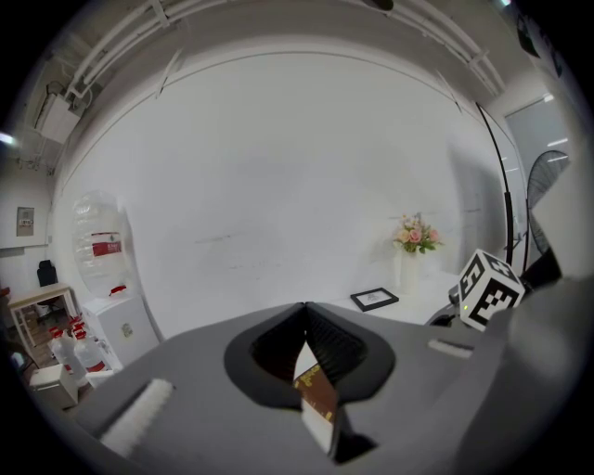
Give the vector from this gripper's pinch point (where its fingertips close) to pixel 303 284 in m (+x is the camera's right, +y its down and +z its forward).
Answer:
(0.010, 0.128, 0.391)

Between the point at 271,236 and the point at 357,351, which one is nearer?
the point at 357,351

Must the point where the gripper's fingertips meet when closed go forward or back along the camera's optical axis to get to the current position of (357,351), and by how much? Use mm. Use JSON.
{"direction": "back", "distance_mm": 62}

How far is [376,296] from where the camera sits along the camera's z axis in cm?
47.3

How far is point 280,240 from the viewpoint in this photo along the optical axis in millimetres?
491

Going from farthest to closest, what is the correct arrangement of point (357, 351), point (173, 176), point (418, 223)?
1. point (173, 176)
2. point (418, 223)
3. point (357, 351)

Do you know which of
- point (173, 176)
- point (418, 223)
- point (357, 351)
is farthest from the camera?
point (173, 176)

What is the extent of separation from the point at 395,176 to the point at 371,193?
0.157 m

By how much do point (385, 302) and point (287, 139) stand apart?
70.7 cm

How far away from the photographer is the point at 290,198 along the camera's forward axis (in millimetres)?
484

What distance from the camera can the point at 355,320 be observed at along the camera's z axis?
69 millimetres

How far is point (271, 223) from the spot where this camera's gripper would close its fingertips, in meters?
0.402

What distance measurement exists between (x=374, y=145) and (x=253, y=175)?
51.5cm

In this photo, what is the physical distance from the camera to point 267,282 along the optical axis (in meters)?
0.493

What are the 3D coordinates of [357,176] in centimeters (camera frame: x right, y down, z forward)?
(23.1, -22.9, 49.3)

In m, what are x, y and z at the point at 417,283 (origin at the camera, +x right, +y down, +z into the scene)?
(0.482, 0.194, 0.447)

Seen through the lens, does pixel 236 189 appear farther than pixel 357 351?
Yes

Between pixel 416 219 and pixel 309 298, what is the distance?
47.0cm

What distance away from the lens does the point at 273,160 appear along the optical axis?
474 mm

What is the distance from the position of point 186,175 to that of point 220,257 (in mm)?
374

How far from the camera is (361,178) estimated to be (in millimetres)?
494

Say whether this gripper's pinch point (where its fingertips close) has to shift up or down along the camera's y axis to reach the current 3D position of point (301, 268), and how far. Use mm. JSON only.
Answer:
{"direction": "down", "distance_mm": 67}

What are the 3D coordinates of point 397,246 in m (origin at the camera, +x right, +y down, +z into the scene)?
(0.328, 0.035, 0.402)

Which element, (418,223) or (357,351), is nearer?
(357,351)

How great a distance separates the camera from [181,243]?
46.9 cm

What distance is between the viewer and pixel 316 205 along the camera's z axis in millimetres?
491

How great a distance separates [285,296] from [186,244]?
44.6 centimetres
